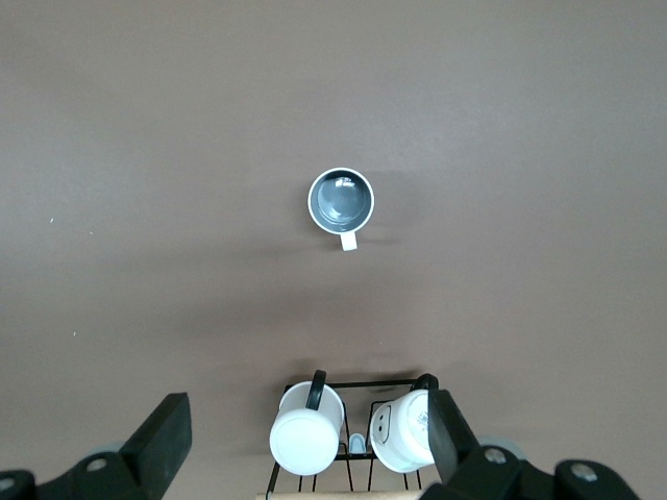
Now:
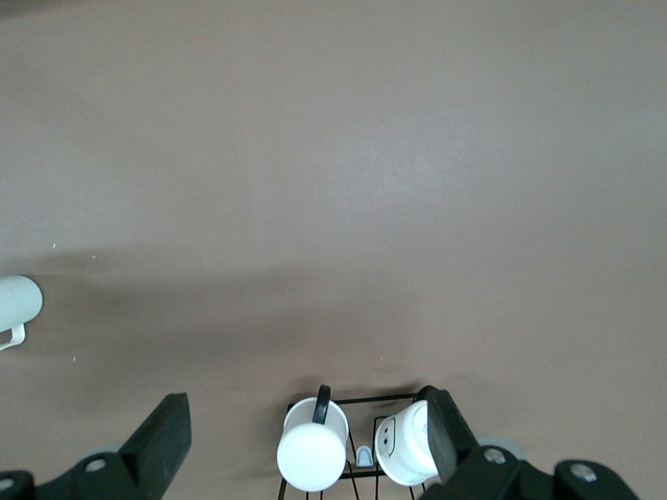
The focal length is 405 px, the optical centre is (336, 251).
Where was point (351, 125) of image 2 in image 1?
[356, 100]
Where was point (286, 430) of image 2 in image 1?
[279, 414]
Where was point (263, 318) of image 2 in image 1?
[261, 299]
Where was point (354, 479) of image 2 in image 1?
[349, 461]
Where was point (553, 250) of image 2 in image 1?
[566, 238]
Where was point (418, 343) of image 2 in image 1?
[419, 329]
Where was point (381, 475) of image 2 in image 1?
[376, 459]
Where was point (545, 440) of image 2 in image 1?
[546, 431]
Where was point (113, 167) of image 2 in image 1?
[109, 140]
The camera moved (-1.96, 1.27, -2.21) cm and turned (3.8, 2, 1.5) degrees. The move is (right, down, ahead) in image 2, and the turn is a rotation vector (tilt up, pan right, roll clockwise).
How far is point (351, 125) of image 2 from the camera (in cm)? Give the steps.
Match in image 1: (356, 100)
Lens distortion: small
Without the rotation = (356, 100) rotated by (-3.8, -2, -1.5) degrees = (338, 130)
Shift in x = 338 - 351 = -13 px
Pixels from centre = 338 - 336 = 2 px
Depth = (focal length * move right - pixels from centre * move ahead) / shift = (405 * (-1.96) - 2 * (-2.21)) / (-13) = (-793.8 - (-4.42)) / (-13) = -789.38 / (-13) = 60.7 cm
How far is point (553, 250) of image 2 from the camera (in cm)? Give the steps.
Match in image 1: (566, 238)
Lens distortion: small
Without the rotation = (566, 238) rotated by (-3.8, -2, -1.5) degrees = (548, 259)
Shift in y = 259 - 250 = 9 px, too small to triangulate
Depth ≈ 62.2 cm
